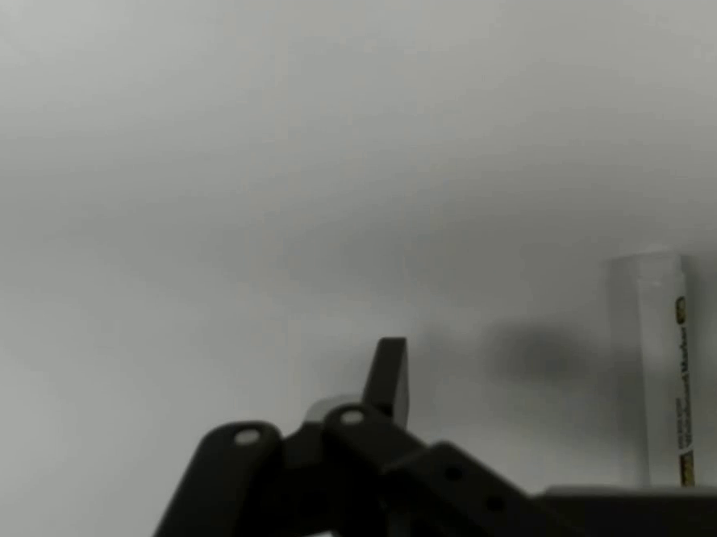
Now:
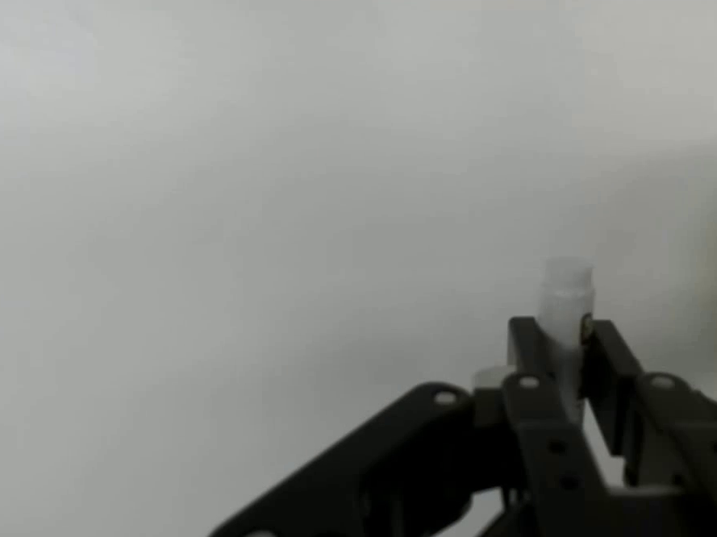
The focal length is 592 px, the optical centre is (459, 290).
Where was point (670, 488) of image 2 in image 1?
on the gripper
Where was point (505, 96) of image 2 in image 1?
[557, 172]
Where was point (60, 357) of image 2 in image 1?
[4, 431]
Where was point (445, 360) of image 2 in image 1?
hidden
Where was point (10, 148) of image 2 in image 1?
out of view
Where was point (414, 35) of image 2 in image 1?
[447, 87]
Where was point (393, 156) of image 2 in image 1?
[411, 234]
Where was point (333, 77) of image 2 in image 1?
[339, 131]
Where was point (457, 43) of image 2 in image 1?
[502, 102]
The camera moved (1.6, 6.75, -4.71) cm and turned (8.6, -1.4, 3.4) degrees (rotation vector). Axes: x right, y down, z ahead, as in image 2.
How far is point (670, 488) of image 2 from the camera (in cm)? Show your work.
Match in image 1: it moves with the camera, so can't triangulate
Estimated depth ≈ 10.1 cm
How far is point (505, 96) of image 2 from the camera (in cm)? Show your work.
Match in image 1: (557, 172)
Lens distortion: small
Without the rotation = (557, 172) rotated by (-8.6, 1.4, -3.4) degrees = (565, 256)
Parallax in y = 256 - 96 = 160 px
Pixels from centre = 256 - 290 = -34 px
Depth = (focal length · move down - pixels from centre · move ahead) / parallax = (592 · 6.75 - (-34) · (-4.71)) / 160 = (3996 - 160.14) / 160 = 3835.86 / 160 = 24.0 cm
